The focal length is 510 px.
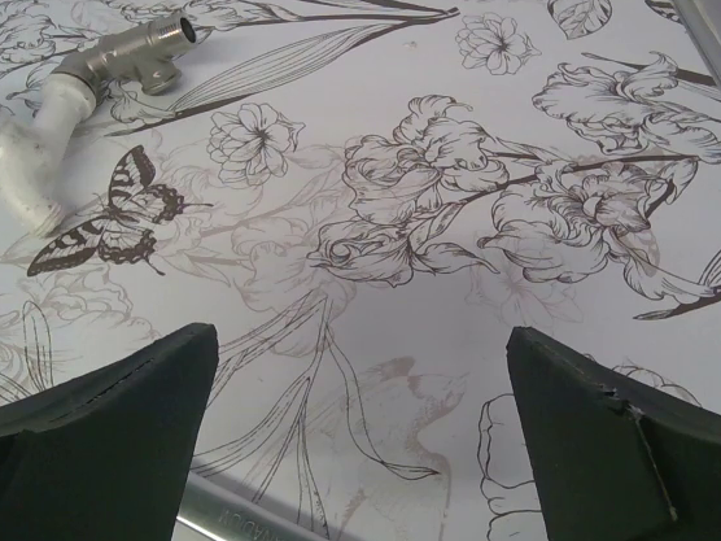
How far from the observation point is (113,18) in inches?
13.90

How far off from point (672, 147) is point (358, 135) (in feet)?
0.608

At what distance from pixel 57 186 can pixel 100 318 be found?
0.295 feet

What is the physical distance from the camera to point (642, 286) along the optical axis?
247mm

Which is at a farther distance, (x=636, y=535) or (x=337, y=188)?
(x=337, y=188)

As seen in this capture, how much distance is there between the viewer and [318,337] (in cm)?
23.3

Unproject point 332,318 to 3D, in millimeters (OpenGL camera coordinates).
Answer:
(-13, -22, -238)

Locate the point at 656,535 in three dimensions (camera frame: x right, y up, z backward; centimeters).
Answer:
(4.3, -3.9, -7.2)

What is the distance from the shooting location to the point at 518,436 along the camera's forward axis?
8.28 inches

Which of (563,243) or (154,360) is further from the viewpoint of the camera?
(563,243)

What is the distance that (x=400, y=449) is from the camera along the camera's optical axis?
20.8 cm

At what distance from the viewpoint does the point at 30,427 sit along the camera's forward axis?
0.239ft

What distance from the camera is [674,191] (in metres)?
0.278

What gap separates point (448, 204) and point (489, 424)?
4.60 inches

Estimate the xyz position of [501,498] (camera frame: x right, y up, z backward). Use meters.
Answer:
(0.056, -0.090, -0.198)

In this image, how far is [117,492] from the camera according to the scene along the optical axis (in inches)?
3.60

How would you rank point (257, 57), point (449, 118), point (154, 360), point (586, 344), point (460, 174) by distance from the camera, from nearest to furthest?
point (154, 360) → point (586, 344) → point (460, 174) → point (449, 118) → point (257, 57)

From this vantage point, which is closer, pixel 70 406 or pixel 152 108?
pixel 70 406

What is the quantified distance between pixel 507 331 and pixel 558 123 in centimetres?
14.5

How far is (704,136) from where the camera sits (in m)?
0.300

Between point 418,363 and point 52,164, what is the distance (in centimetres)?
21.0

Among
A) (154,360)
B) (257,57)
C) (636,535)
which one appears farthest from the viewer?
(257,57)

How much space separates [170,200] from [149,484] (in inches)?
7.67
